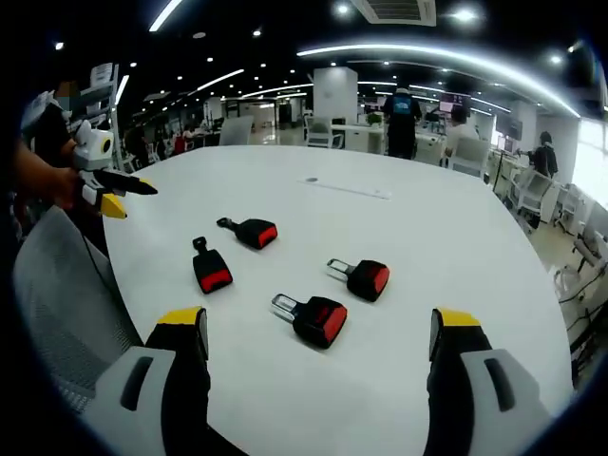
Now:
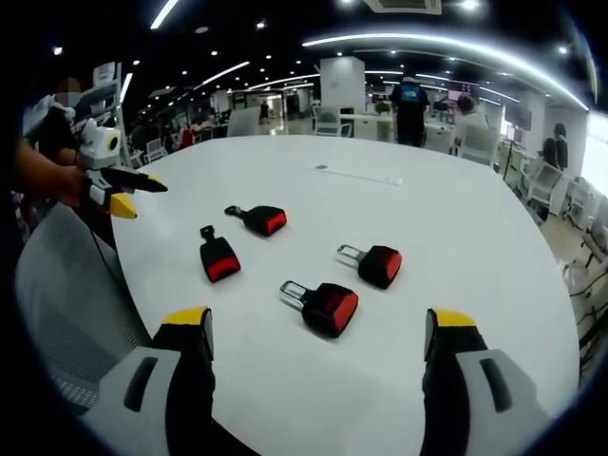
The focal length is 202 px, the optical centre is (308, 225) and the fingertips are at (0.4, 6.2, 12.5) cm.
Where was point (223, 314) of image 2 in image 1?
[217, 325]
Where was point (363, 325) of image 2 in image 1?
[353, 336]
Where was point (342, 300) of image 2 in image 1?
[331, 313]
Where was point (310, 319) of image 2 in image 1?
[301, 331]
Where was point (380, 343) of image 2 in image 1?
[369, 353]
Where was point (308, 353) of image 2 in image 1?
[299, 363]
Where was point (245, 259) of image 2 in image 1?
[237, 272]
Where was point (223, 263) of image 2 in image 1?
[216, 275]
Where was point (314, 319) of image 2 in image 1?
[305, 331]
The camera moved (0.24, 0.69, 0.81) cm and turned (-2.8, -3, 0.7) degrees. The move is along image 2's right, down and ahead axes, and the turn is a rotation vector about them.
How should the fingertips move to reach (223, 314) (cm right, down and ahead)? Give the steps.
In image 1: (217, 325)
Lens distortion: too large to triangulate
Depth by eye ≈ 21.4 cm
Right of the camera ≈ -10.5 cm
Down from the camera ≈ 10.9 cm
Offset = (right, down, depth) - fingertips = (-10.5, 10.9, 21.4) - (0.4, 6.2, 12.5) = (-10.9, 4.7, 8.9) cm
Would closing now pinch that exact spot? no
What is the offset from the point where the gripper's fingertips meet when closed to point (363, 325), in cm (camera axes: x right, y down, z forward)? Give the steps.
In image 1: (353, 336)
Lens distortion: too large to triangulate
Depth by eye ≈ 19.6 cm
Right of the camera ≈ 6.0 cm
Down from the camera ≈ 10.9 cm
Offset = (right, down, depth) - fingertips = (6.0, 10.9, 19.6) - (0.4, 6.2, 12.5) = (5.6, 4.7, 7.1) cm
Would closing now pinch that exact spot? no
